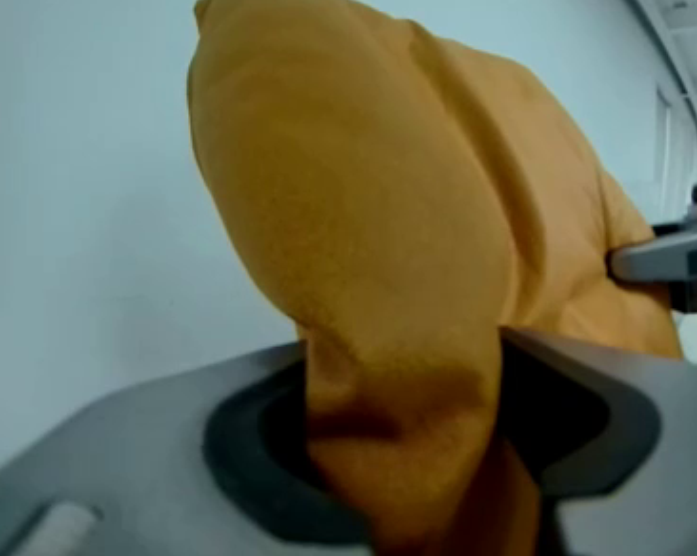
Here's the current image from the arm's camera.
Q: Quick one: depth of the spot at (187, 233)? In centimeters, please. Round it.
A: approx. 64 cm
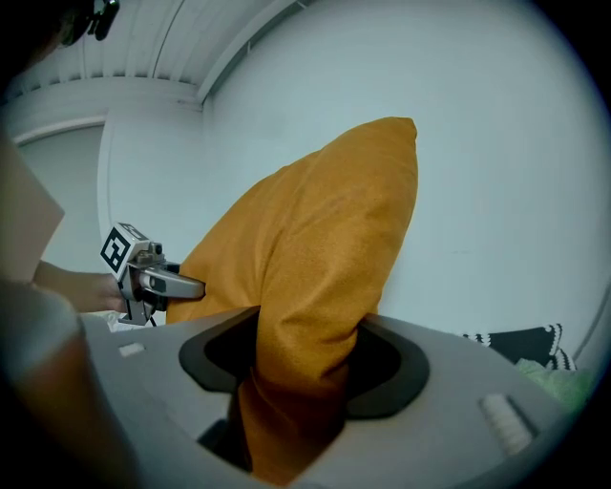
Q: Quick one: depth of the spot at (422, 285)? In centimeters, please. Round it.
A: approx. 51 cm
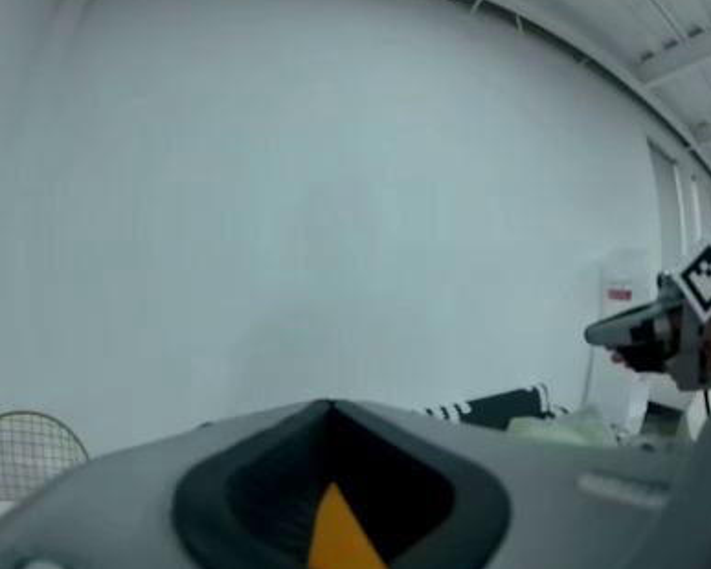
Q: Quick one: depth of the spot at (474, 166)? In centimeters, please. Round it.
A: approx. 116 cm
